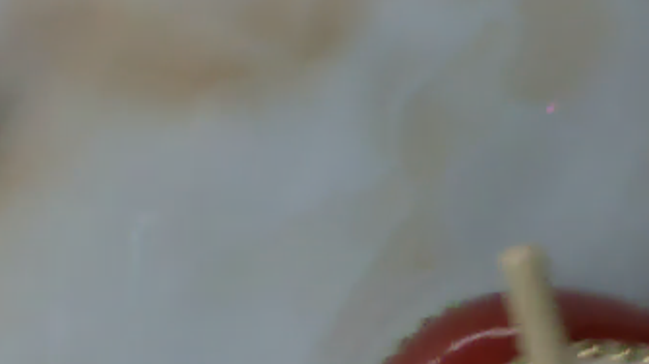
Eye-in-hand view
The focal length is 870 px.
The spot at (593, 239) is how far from the camera? Use a full sentence.
From where the picture was taken, the spot at (593, 239) is about 0.425m away.
From the camera, how far is the spot at (336, 202)? Use a full sentence.
The distance from the camera to the spot at (336, 202) is 0.413m.
What's the depth to the spot at (525, 45)? Use a full sentence.
The spot at (525, 45) appears at a camera distance of 0.416m.
the depth at the spot at (353, 304)? Use a full sentence.
Relative to the camera, the spot at (353, 304) sits at a depth of 0.417m.
Estimate the distance between the camera and the spot at (535, 182). Use a full sentence.
Relative to the camera, the spot at (535, 182) sits at a depth of 0.421m.
